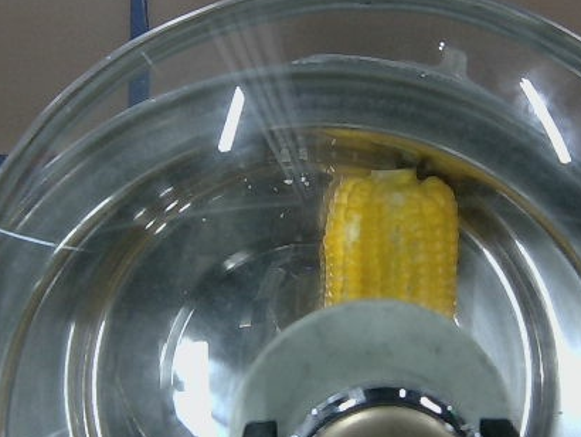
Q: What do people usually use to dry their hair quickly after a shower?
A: A hair dryer
Q: Along the viewing direction, how far away is point (106, 294) in centimetres? Tell me briefly.
A: Point (106, 294) is at a depth of 24.7 cm.
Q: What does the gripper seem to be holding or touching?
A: Seemingly the glass lid's knob
Q: Camera distance of point (472, 267) in centimetres? Answer in a sentence.
A: The estimated depth of point (472, 267) from the camera is 26.7 cm.
Q: Which is farther from the spot the photo was taken from, point (492, 399) or point (55, 295)? Answer in a sentence.
A: Out of point (492, 399) and point (55, 295), the one further from the camera is point (55, 295).
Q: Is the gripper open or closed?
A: It looks at least partly open, with its dark tips spread apart at the bottom edge.
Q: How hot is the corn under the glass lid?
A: I can't tell the corn's temperature from a photo.
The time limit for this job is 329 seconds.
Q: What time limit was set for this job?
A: The time limit is 329 seconds.
Q: What distance is the corn at (388, 241) from the camera at in centimetres? Tell me briefly.
A: The corn at (388, 241) sits 22.9 cm from the camera.
